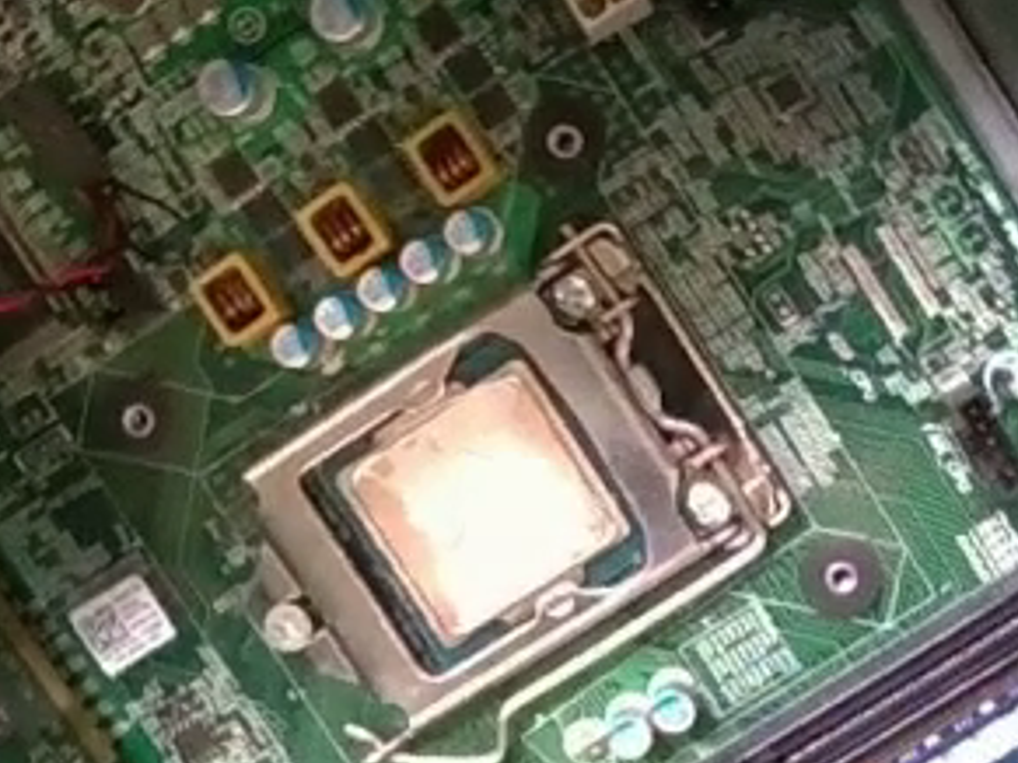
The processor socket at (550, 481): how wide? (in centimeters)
7 centimeters

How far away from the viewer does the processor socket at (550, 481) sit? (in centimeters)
20 centimeters

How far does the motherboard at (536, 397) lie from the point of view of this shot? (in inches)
8 inches

